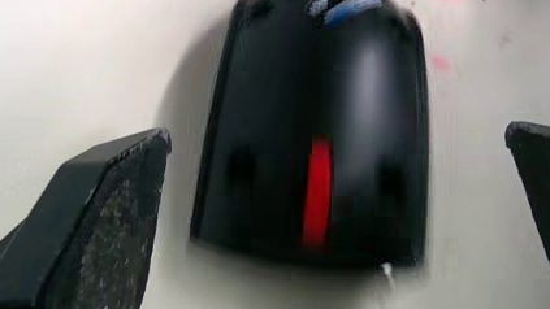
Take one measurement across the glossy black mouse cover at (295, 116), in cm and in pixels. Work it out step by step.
Physical size ≈ 6.1 cm
Edges: (212, 104), (428, 137)
Apparent size = sqrt((428 - 212)^2 + (137 - 104)^2) = 219 px
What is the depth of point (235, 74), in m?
0.145
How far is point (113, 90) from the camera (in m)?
0.158
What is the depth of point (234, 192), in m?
0.125
